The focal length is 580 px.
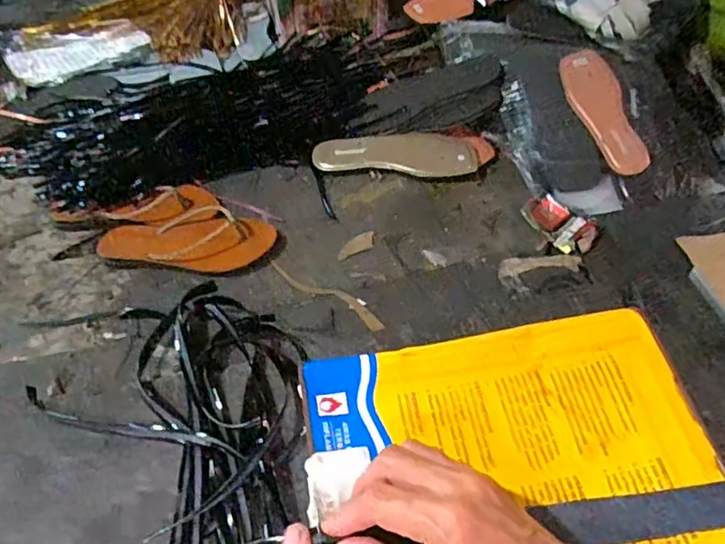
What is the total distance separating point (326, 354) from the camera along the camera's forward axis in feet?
2.215

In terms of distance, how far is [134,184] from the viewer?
89.4 centimetres

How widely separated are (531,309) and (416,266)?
170 millimetres

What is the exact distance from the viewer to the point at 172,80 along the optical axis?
1092 millimetres

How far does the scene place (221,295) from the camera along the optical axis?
733mm

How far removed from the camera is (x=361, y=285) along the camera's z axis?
2.603ft

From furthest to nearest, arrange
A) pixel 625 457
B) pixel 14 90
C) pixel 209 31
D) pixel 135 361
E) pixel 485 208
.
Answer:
pixel 209 31 → pixel 14 90 → pixel 485 208 → pixel 135 361 → pixel 625 457

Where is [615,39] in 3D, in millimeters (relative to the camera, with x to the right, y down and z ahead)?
(417, -385, 954)

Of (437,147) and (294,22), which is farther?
(294,22)

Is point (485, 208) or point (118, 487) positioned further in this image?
point (485, 208)

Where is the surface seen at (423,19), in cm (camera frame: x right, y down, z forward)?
(11.0, -45.6, 104.7)

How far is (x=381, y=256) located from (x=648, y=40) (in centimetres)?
58.6

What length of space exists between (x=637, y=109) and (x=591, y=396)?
2.238 ft

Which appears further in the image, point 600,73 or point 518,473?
point 600,73

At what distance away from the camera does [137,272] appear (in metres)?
0.799

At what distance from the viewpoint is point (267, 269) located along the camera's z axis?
813mm

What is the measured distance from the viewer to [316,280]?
2.648 ft

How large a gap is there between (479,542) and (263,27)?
1.145 meters

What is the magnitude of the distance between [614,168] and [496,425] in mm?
639

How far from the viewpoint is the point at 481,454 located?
37.8 centimetres

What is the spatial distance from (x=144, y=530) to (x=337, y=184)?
1.837ft

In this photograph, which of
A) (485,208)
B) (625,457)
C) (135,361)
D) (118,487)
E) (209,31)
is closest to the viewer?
(625,457)

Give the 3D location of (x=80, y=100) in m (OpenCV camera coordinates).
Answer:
(-0.505, -0.307, 1.043)
